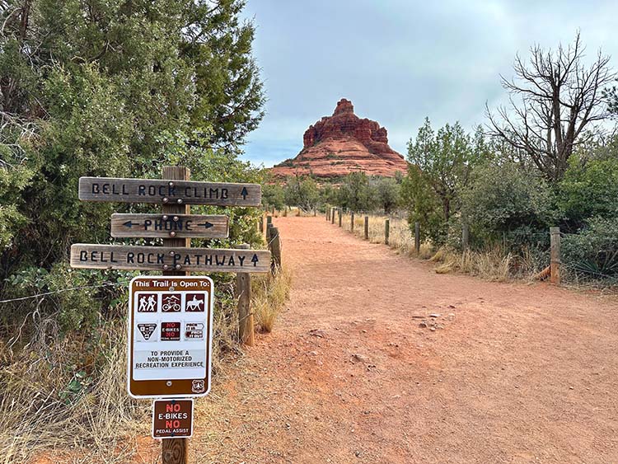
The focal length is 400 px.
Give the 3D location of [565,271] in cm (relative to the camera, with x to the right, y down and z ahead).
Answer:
(542, 84, 847)

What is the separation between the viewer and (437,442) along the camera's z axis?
316 centimetres

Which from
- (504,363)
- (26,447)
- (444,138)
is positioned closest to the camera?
(26,447)

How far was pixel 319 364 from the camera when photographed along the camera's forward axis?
449 cm

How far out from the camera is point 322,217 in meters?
36.4

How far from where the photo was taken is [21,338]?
369cm

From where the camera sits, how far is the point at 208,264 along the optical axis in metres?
2.45

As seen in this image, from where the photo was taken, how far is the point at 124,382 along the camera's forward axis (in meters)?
3.37

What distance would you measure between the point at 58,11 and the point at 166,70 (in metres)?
1.33

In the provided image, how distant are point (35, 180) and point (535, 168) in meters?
11.5

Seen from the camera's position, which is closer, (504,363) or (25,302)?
(25,302)

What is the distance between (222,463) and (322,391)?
4.38 feet

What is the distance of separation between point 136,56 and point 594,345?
6916 millimetres

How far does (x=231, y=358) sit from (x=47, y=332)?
5.94ft

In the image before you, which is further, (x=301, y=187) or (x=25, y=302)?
(x=301, y=187)

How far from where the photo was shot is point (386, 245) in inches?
630

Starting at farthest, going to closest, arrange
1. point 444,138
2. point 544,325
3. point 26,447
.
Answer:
1. point 444,138
2. point 544,325
3. point 26,447

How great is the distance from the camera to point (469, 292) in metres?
7.99

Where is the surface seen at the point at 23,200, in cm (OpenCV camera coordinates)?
(-259, -28, 364)

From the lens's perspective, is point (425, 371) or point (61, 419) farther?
point (425, 371)

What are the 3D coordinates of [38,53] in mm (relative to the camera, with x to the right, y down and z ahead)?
(-3327, -2198, 4926)

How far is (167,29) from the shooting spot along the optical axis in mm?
6168

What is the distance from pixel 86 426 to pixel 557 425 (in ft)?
12.5
